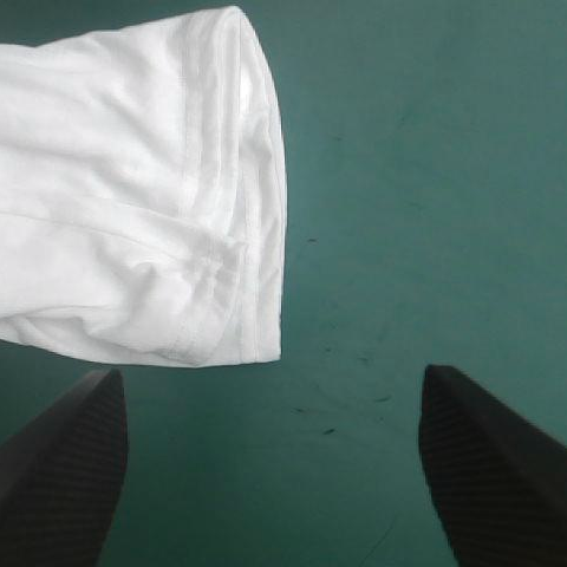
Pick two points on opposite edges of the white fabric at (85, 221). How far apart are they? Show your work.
Physical size ≈ 16.2 cm
Opposite edges: (85, 34), (85, 358)
Apparent size = 358 − 34 = 324 px
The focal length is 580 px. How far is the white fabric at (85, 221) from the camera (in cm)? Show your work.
Depth = focal length × physical size ÷ apparent size = 580 × 16.2 ÷ 324 = 29.0 cm
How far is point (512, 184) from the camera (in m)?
0.318
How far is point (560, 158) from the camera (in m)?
0.320
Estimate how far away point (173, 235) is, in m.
0.294
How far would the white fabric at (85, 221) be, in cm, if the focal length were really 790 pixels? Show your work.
Depth = focal length × physical size ÷ apparent size = 790 × 16.2 ÷ 324 = 39.5 cm
